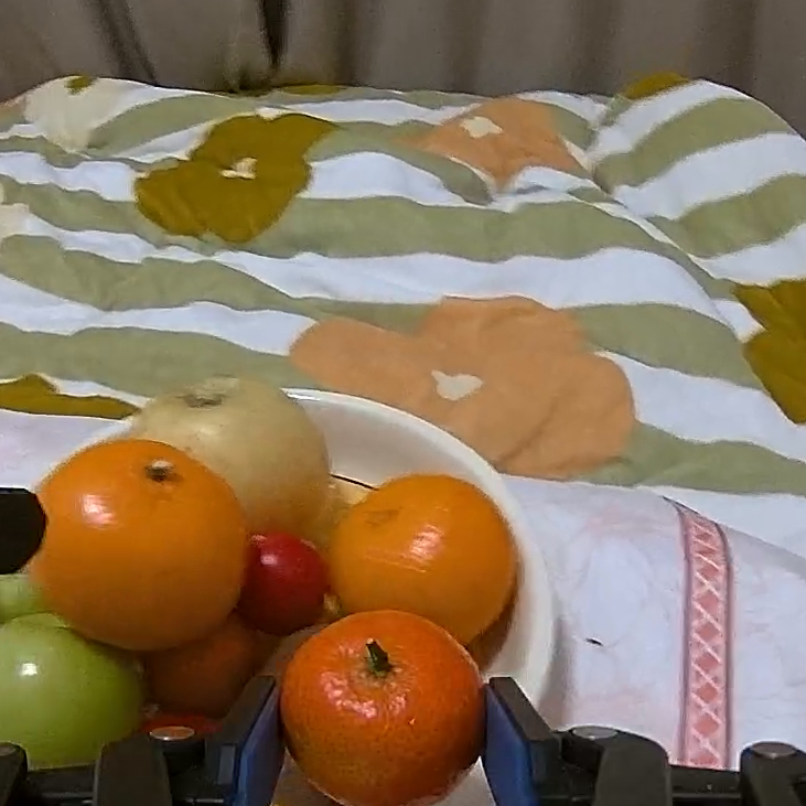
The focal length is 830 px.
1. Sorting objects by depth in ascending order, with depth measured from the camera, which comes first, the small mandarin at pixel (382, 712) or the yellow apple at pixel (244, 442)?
the small mandarin
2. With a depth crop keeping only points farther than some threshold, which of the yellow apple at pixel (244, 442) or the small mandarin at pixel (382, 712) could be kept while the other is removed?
the yellow apple
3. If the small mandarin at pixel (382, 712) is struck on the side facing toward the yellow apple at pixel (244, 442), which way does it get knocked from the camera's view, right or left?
right
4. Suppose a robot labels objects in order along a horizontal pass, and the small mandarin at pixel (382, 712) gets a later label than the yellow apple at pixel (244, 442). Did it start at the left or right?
left
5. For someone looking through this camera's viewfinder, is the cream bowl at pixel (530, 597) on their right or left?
right
